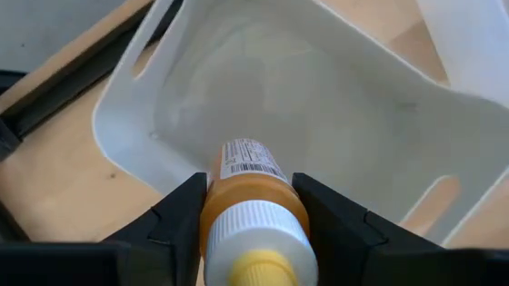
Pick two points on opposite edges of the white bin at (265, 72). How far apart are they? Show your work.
True size ≈ 19.5 cm
Edge pixels: (138, 31), (454, 225)
Apparent size = sqrt((454 - 138)^2 + (225 - 31)^2) = 371 px
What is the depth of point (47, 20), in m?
1.043
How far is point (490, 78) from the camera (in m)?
0.218
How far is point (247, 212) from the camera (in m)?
0.071
